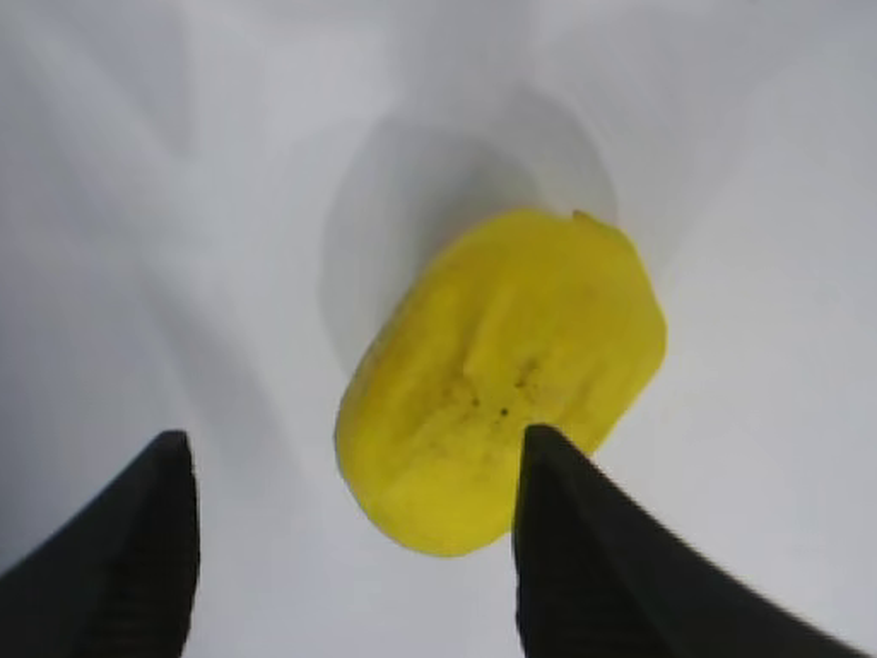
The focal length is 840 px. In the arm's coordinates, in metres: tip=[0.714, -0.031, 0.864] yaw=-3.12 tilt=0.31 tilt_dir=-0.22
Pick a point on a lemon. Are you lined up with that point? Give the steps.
Lemon: at (530, 323)
Spot straight below the gripper: (396, 397)
Offset right in the picture ≈ 0.022 m
Offset up in the picture ≈ 0.016 m
Picture right, in the arm's axes = (cos(yaw), sin(yaw)) = (cos(-3.12), sin(-3.12)) = (-1.000, -0.022)
Picture up, in the arm's axes = (-sin(yaw), cos(yaw)) = (0.022, -1.000)
Move = offset right × picture right + offset up × picture up = 0.022 × (-1.000, -0.022) + 0.016 × (0.022, -1.000) = (-0.022, -0.016) m
New position = tip + move = (0.714, -0.031) + (-0.022, -0.016) = (0.692, -0.047) m
Distance to move = √((-0.022)² + (-0.016)²) = 0.027 m
Lined up (within 0.02 m)? 0.027 ≥ 0.02, so no
